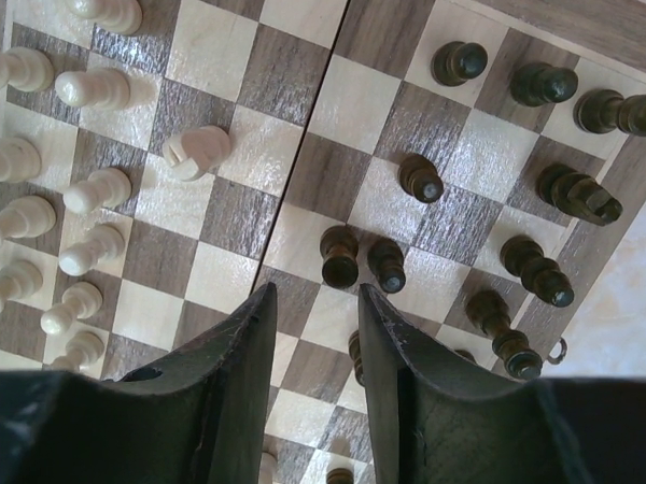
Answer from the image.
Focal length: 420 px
<question>Tell me how far into the scene the square wooden checkered board at <308, 67> sits, measured from the camera. Measure in centimetres.</question>
<answer>16.0 cm</answer>
<question>Check whether the end effector's approach axis comes within 2.4 cm of the square wooden checkered board at <308, 67>. Return a boolean.</question>
<answer>False</answer>
